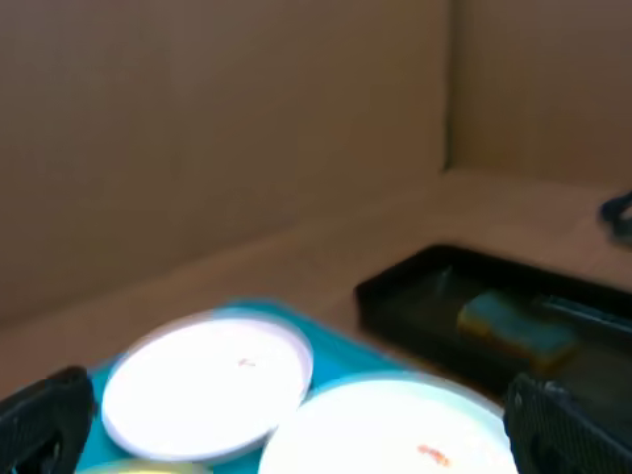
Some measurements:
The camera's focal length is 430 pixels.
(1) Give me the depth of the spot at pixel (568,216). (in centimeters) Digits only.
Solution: 74.4
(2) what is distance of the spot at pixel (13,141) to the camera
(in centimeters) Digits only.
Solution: 48.6
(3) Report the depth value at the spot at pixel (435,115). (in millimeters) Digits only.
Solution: 1016
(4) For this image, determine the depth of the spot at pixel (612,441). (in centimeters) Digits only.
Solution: 6.6
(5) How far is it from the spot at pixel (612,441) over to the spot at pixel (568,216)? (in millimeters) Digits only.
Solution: 783
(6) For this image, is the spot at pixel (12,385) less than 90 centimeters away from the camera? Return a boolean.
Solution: true
